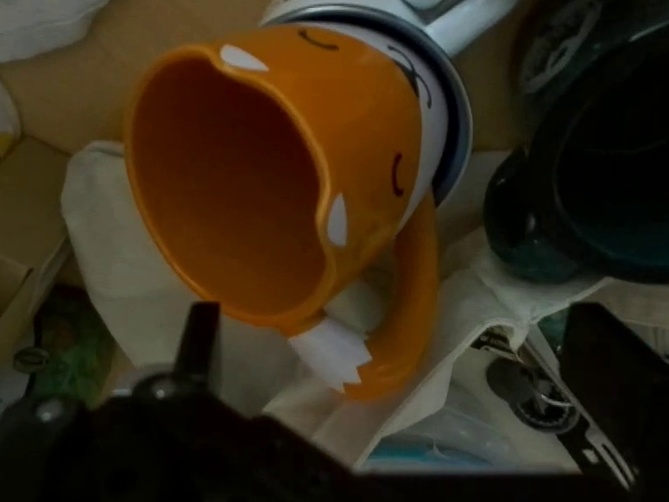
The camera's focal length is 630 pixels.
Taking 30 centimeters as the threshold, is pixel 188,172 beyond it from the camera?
no
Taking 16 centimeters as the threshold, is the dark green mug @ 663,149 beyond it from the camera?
yes
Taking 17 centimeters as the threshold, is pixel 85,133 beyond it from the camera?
yes
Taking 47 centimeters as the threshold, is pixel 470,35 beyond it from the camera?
no
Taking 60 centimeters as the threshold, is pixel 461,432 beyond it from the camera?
no
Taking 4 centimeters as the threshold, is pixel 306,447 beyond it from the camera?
yes
